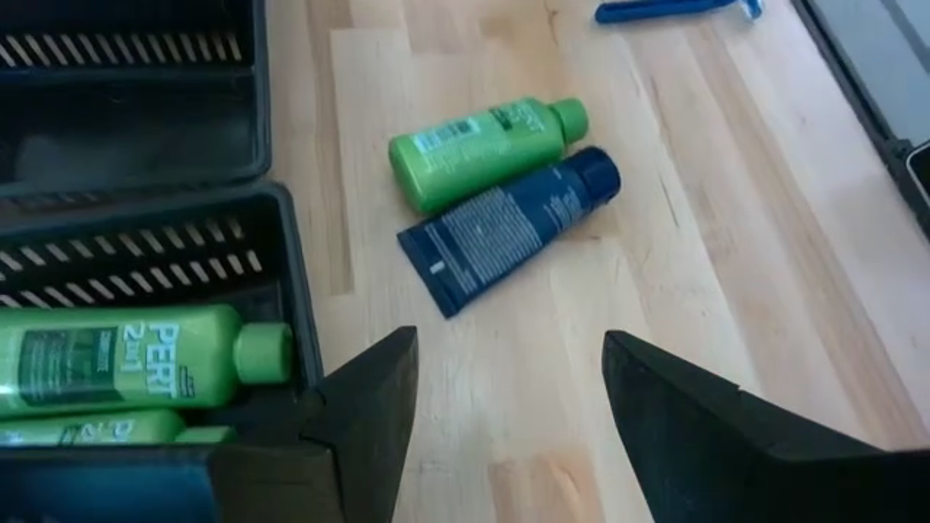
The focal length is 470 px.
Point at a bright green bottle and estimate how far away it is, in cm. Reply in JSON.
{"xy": [487, 146], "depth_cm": 21.6}
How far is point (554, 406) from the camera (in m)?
0.203
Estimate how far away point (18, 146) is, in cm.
21.1
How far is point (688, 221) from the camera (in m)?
0.251
